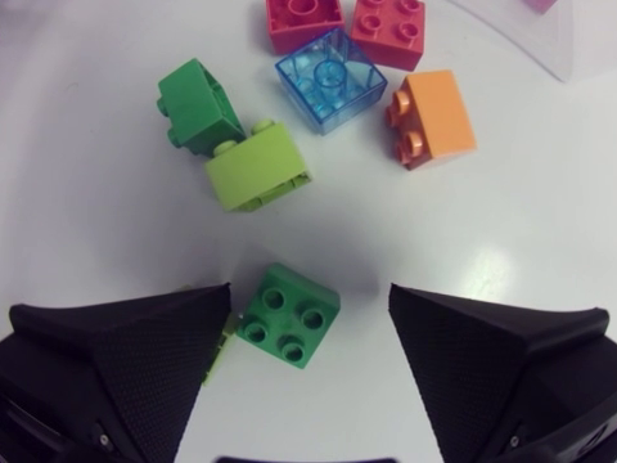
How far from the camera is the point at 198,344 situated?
0.277 ft

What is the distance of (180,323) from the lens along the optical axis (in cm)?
7.3

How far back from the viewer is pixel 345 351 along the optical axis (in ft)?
0.417

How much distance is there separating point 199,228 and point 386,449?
0.518 ft

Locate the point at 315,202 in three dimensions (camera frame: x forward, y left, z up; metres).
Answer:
(0.124, -0.003, 0.012)

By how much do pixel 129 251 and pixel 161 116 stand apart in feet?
0.236

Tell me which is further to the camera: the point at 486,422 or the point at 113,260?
the point at 113,260

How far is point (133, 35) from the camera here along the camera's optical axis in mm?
126

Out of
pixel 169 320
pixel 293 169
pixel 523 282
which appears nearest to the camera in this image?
pixel 169 320

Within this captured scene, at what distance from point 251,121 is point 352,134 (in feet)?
0.151

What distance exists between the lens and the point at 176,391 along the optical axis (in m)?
0.069

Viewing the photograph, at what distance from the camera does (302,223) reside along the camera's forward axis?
0.410 feet

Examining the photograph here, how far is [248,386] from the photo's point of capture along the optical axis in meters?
0.132

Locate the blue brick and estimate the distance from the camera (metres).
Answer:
[330, 79], 0.102 metres

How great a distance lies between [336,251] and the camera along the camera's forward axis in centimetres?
12.4

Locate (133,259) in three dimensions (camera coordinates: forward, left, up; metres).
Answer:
(0.133, 0.092, -0.015)

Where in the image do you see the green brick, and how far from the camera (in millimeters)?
(288, 317), 108 millimeters

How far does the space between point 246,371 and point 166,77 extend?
138 mm
